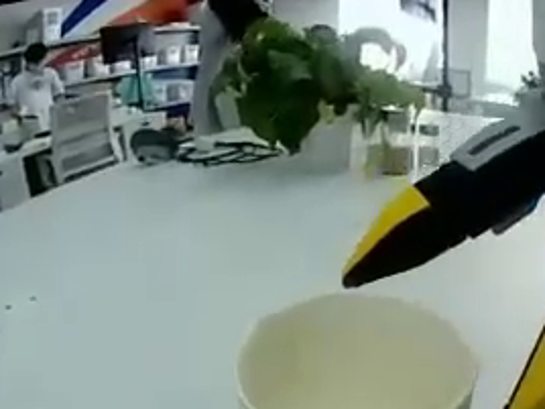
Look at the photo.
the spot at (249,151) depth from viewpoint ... 1.1 meters
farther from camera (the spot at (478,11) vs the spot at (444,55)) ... the spot at (478,11)
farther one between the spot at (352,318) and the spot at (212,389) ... the spot at (212,389)
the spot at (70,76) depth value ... 5.0 meters
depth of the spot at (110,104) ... 2.9 meters
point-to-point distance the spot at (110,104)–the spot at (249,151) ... 2.2 meters
